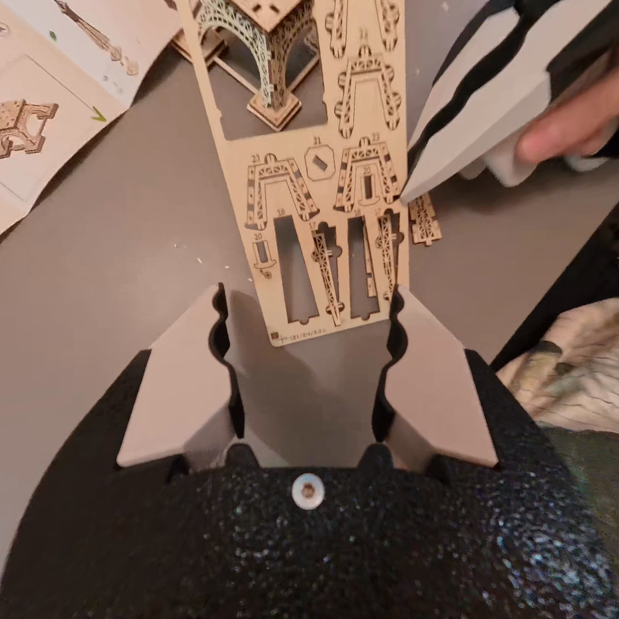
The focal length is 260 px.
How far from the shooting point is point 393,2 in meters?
0.107

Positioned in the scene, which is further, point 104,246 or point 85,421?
point 104,246

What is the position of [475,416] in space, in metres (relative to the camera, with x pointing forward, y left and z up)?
(0.068, -0.043, -0.028)

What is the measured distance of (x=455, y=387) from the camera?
0.076m

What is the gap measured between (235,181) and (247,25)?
9.3 cm

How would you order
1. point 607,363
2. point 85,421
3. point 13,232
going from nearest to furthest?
point 85,421, point 13,232, point 607,363

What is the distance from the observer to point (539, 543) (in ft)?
0.153

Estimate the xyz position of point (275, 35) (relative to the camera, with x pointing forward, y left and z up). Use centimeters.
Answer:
(14.1, 1.8, 14.6)

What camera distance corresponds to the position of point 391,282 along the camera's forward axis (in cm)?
16.2

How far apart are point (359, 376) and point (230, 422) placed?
111 millimetres

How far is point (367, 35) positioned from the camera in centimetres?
11.0

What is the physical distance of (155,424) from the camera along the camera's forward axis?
66 millimetres

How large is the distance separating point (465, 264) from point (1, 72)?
0.296 meters

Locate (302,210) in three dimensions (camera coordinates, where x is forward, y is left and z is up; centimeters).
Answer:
(13.3, 0.4, 5.0)

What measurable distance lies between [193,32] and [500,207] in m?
0.197

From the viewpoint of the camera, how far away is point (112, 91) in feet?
0.525

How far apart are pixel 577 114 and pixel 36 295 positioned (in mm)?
293

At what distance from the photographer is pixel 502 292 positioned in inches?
7.03

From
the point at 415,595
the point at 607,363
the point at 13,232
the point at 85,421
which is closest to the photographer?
the point at 415,595

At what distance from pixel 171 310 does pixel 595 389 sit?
11.16 inches

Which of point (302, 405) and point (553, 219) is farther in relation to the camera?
point (553, 219)

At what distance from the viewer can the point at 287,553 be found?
0.042 metres
